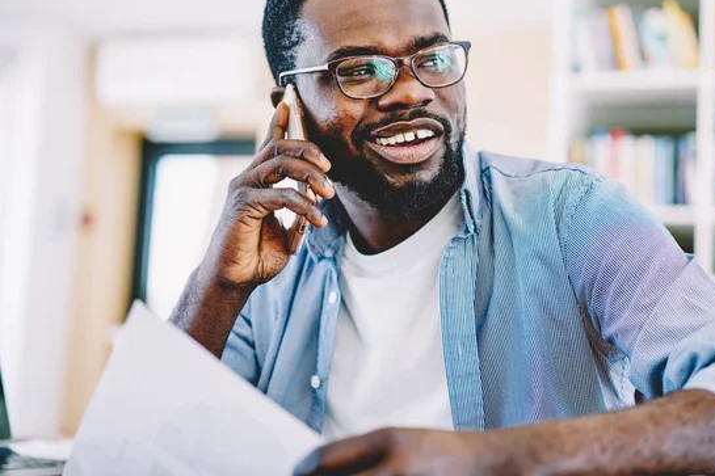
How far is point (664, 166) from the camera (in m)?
2.387
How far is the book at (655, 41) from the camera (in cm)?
242.4
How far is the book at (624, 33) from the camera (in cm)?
246.1
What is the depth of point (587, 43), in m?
2.479
